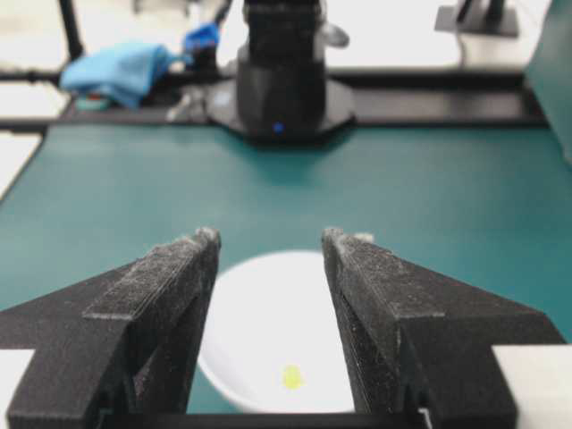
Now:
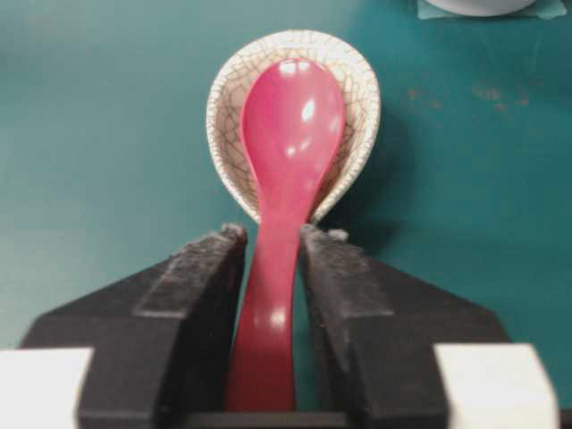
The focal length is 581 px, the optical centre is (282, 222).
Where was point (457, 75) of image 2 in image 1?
out of view
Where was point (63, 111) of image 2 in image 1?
out of view
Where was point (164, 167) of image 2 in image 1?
out of view
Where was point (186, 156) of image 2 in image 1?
out of view
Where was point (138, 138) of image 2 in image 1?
out of view
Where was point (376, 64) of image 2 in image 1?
out of view
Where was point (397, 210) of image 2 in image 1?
out of view
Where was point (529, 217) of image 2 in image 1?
out of view
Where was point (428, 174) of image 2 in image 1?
out of view
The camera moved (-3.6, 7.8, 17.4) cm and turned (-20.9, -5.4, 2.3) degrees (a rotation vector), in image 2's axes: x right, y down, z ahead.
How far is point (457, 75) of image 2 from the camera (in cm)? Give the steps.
Same point in image 1: out of view, so can't triangulate
Depth ≈ 24.3 cm
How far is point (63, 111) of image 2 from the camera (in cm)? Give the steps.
Same point in image 1: out of view, so can't triangulate
Depth ≈ 24.8 cm
